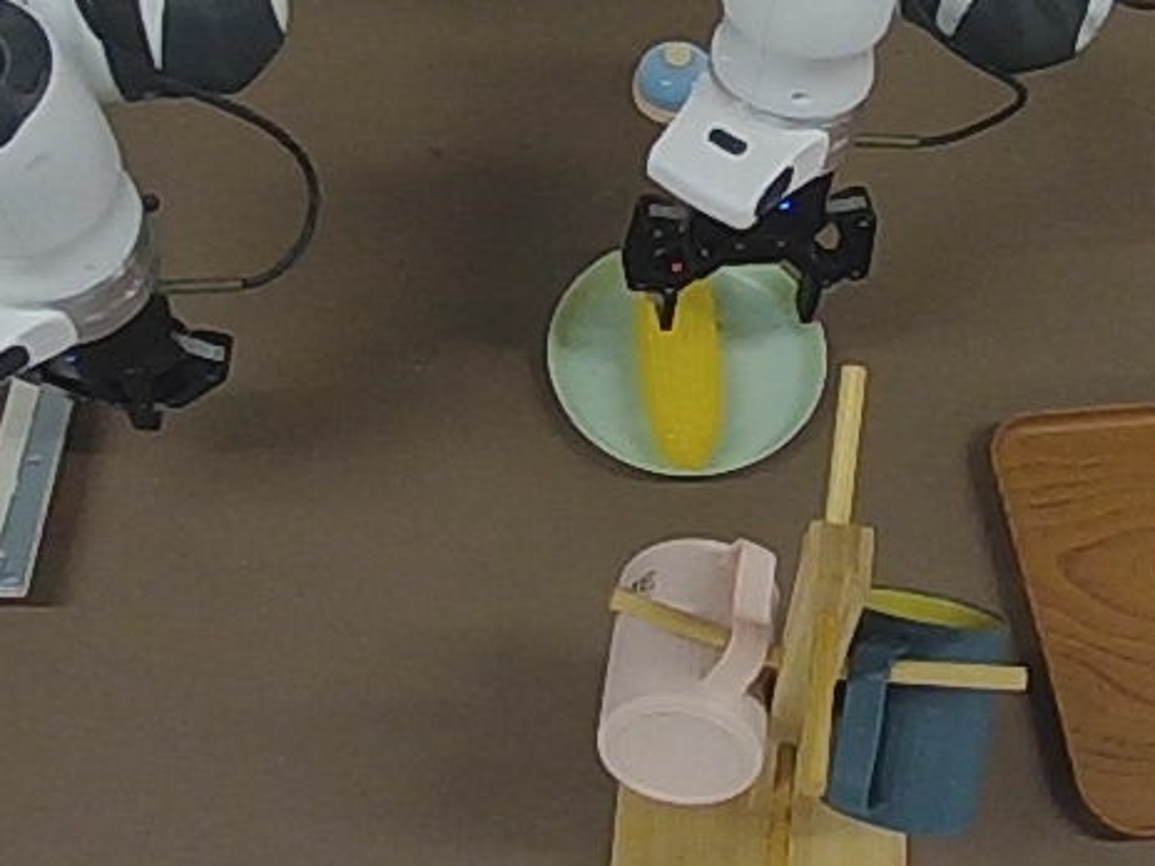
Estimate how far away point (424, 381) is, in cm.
101.5
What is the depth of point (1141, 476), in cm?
97.2
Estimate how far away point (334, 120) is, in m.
1.141
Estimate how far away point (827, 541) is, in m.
0.588
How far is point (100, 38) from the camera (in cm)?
70.5
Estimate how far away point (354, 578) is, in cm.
93.0
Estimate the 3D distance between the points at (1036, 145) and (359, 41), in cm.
52.3
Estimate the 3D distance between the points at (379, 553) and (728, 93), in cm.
36.5
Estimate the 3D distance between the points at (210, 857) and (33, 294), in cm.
33.7
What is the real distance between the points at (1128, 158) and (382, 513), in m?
0.601
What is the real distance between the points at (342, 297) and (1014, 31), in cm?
50.1
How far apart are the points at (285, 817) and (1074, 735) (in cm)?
44.8
